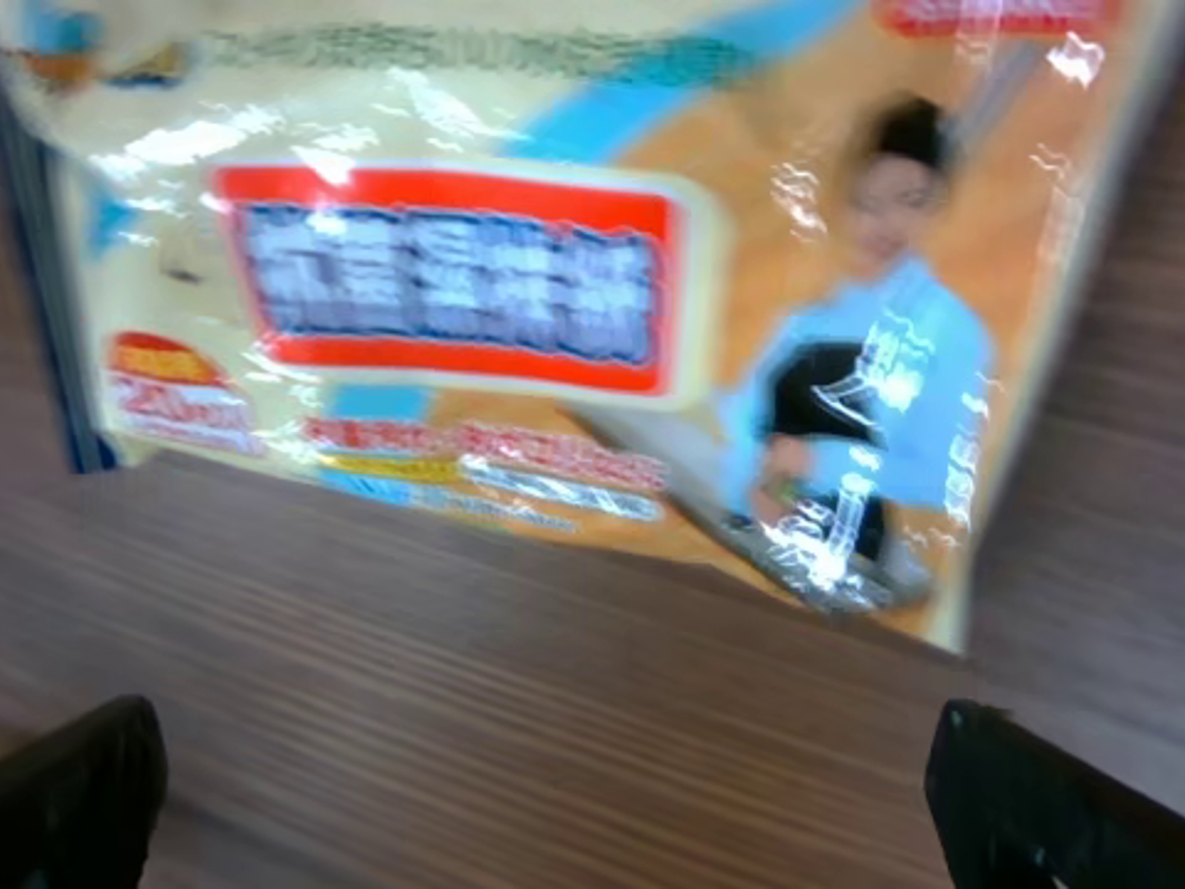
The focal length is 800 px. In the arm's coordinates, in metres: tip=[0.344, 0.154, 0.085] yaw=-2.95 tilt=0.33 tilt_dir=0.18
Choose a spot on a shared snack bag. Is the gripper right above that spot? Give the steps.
Shared snack bag: at (593, 272)
Going straight down, the gripper lands at: (667, 474)
Offset right in the image ≈ -0.013 m
Offset up in the image ≈ 0.041 m
Image right, in the arm's axes = (cos(yaw), sin(yaw)) = (cos(-2.95), sin(-2.95)) = (-0.982, -0.190)
Image up, in the arm's axes = (-sin(yaw), cos(yaw)) = (0.190, -0.982)
Move = offset right × image right + offset up × image up = -0.013 × (-0.982, -0.190) + 0.041 × (0.190, -0.982) = (0.021, -0.038) m
New position = tip + move = (0.344, 0.154) + (0.021, -0.038) = (0.365, 0.116) m
Distance to move = √(0.021² + (-0.038)²) = 0.043 m
Lined up (within 0.02 m)? 0.043 ≥ 0.02, so no
